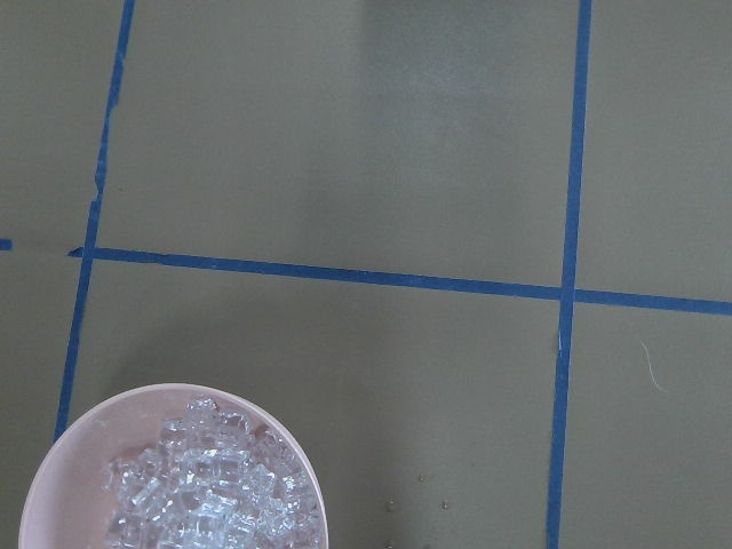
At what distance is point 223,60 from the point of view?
0.470 meters

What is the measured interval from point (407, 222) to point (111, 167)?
266 millimetres

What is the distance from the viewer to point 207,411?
39.2 centimetres

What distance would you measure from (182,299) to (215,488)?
156 mm

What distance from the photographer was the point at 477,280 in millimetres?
430

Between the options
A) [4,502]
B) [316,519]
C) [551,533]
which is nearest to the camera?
[316,519]

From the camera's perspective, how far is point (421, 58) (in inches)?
17.89

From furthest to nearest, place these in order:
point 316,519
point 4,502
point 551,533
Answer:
point 4,502, point 551,533, point 316,519

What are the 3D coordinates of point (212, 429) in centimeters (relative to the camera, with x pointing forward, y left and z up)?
(39.7, 11.7, -11.8)

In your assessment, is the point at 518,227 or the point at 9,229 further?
the point at 9,229

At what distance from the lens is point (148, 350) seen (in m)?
0.446

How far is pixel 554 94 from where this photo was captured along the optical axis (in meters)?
0.442

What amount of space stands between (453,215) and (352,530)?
0.264 m

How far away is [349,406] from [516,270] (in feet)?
0.572

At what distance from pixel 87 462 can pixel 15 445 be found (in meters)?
0.123

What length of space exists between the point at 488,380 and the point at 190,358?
246mm

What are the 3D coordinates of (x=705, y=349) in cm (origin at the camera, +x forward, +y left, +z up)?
(41.0, -26.2, -5.9)

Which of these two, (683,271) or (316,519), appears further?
(683,271)

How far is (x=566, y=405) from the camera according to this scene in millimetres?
414

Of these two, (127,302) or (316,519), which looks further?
(127,302)

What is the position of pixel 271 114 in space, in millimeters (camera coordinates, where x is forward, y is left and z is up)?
(460, 83, 137)

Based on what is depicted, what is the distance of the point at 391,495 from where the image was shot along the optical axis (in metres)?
0.417

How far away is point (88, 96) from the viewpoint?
47.7 centimetres
